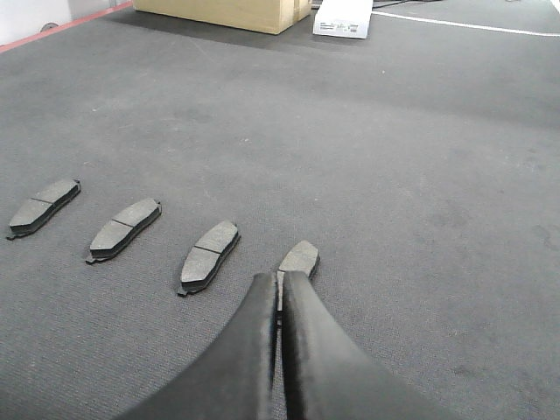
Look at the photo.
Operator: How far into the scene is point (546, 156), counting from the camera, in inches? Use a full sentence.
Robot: The depth of point (546, 156) is 26.9 in.
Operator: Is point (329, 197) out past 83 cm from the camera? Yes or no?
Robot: no
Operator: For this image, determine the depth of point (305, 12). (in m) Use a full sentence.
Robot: Seen from the camera, point (305, 12) lies at a depth of 1.264 m.
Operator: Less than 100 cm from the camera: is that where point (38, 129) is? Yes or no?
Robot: yes
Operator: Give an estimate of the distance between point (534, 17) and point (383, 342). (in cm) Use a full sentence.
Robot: Measured point to point, point (534, 17) and point (383, 342) are 140.9 cm apart.
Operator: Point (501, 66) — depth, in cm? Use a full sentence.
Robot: Relative to the camera, point (501, 66) sits at a depth of 100.3 cm.
